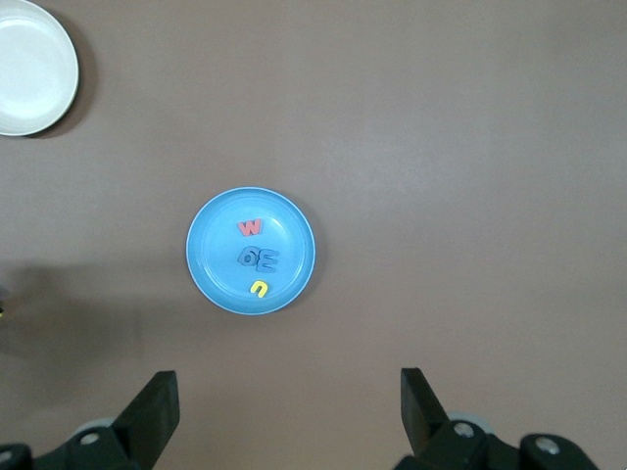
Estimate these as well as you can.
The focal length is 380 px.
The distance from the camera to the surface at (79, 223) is 60.0 cm.
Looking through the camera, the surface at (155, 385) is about 13.3 cm away.
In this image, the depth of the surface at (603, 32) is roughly 57.7 cm.
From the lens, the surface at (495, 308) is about 61.4 cm away.
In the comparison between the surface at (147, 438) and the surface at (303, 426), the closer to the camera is the surface at (147, 438).
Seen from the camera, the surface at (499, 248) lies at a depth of 60.5 cm.
